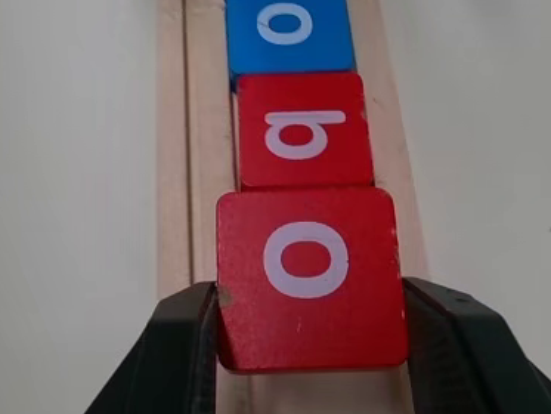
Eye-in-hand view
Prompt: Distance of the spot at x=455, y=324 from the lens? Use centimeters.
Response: 7.7 cm

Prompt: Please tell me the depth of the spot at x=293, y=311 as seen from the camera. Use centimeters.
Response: 9.4 cm

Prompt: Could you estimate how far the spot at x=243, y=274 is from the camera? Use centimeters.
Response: 9.7 cm

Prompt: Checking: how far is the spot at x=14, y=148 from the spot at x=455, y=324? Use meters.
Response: 0.110 m

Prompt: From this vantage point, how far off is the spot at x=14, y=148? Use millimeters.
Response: 138 mm

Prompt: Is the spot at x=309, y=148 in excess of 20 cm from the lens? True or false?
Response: false

